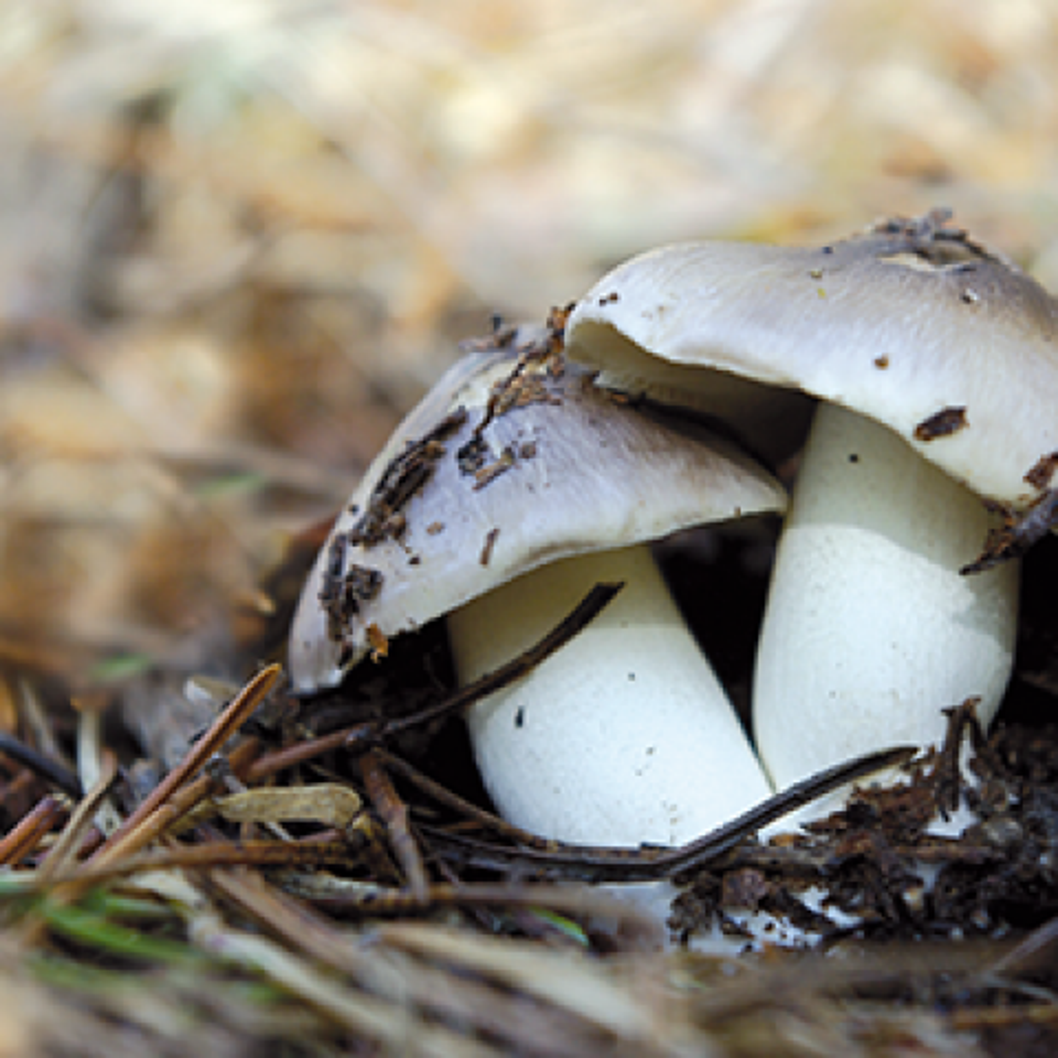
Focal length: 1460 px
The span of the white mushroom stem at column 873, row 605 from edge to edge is 1.4 inches.
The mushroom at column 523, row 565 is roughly 3.0 inches across.
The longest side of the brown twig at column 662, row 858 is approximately 2.6 inches.
